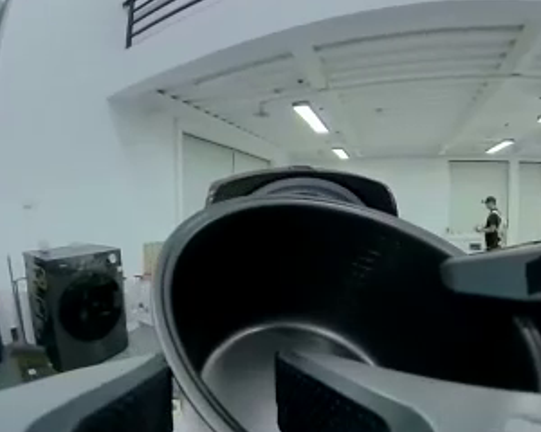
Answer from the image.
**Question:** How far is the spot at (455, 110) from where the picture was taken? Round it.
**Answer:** 3.3 meters

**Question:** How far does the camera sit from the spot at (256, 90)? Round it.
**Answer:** 3.1 meters

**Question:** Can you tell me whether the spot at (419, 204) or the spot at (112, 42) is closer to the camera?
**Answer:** the spot at (112, 42)

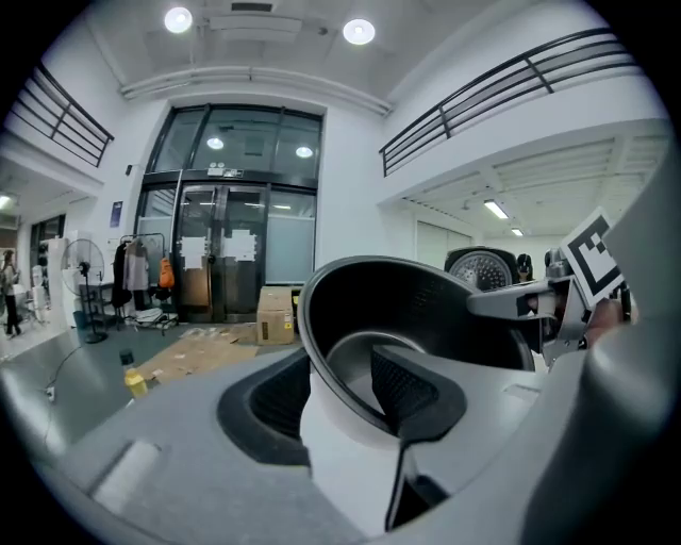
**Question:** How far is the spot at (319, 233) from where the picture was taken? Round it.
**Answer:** 2.7 meters

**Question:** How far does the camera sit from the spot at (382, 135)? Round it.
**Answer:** 3.0 meters

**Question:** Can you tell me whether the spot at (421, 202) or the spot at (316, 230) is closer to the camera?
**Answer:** the spot at (316, 230)

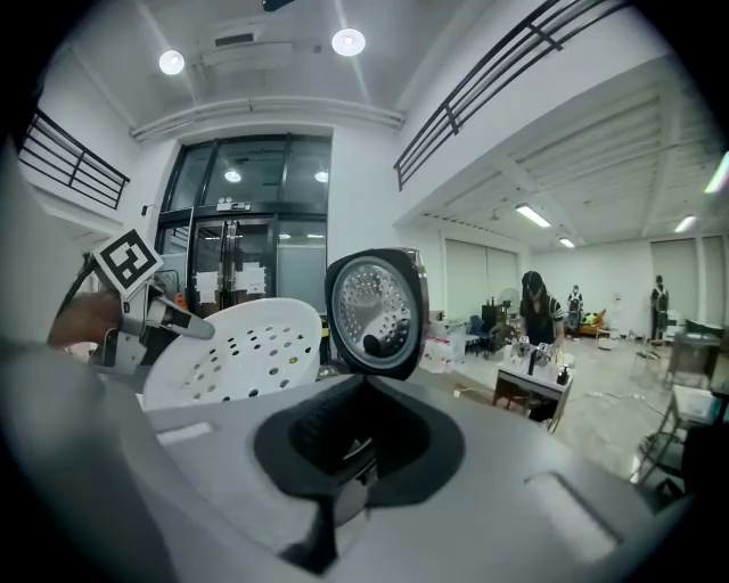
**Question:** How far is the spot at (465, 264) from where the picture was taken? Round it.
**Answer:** 3.6 meters

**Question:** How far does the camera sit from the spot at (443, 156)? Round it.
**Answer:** 1.5 meters

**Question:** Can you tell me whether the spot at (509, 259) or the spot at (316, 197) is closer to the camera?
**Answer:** the spot at (316, 197)

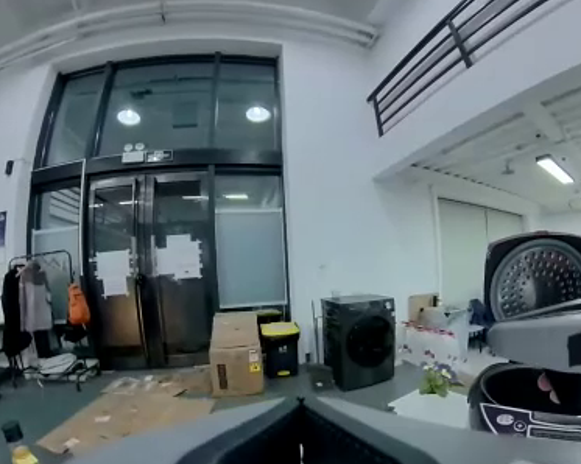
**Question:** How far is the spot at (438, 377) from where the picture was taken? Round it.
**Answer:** 0.5 meters

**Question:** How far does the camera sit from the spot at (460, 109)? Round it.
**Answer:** 1.7 meters

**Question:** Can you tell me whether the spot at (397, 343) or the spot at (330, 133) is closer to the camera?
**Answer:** the spot at (397, 343)

